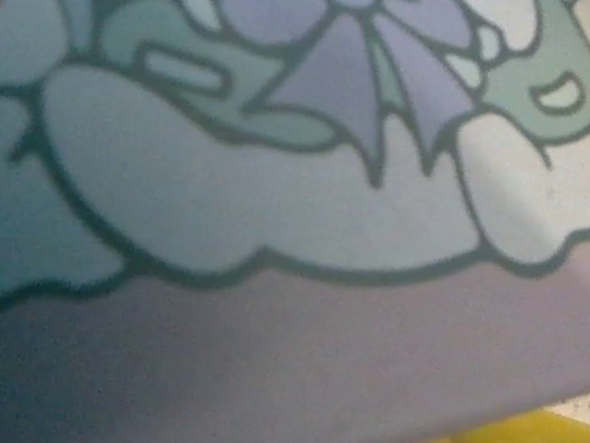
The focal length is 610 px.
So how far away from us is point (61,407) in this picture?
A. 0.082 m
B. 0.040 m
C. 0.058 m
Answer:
B.
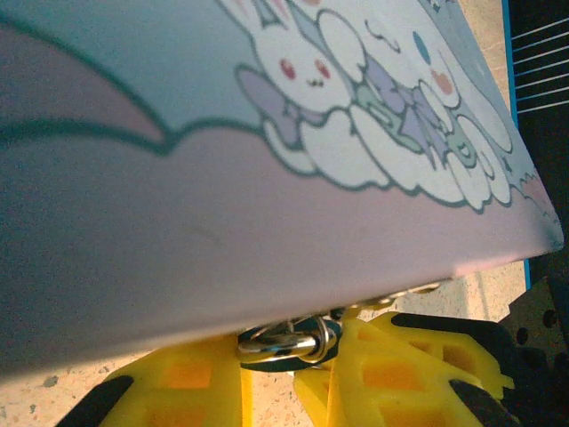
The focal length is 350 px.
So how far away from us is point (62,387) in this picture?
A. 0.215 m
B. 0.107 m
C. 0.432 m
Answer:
B.
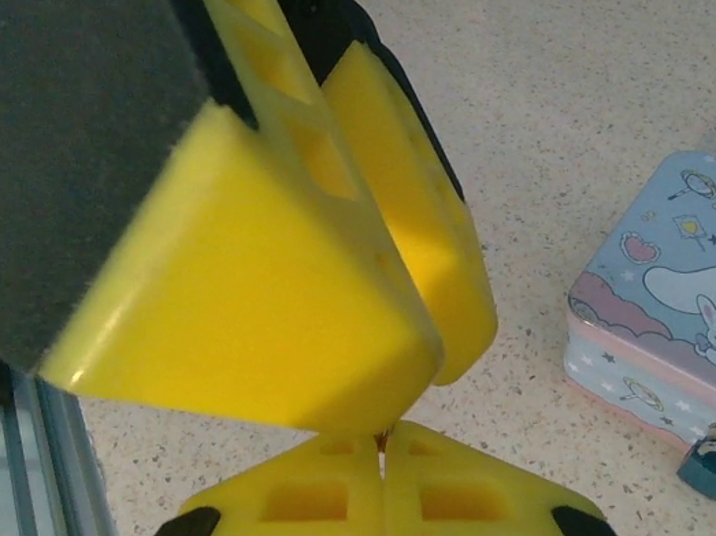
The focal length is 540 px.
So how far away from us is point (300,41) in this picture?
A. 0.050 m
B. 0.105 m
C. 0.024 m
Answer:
B.
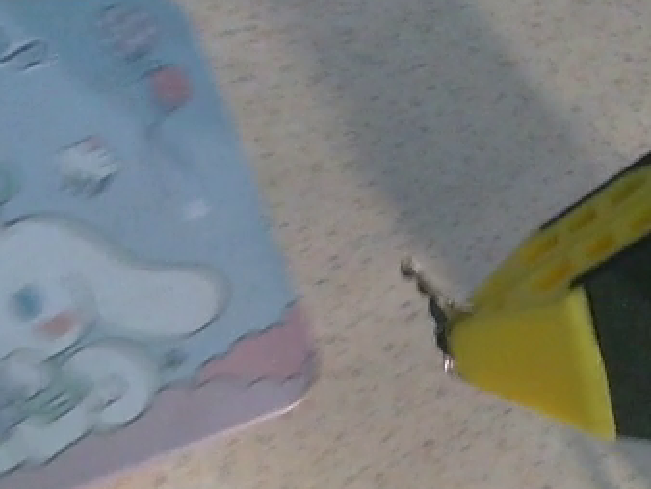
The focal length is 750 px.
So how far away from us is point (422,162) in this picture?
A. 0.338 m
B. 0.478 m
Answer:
A.
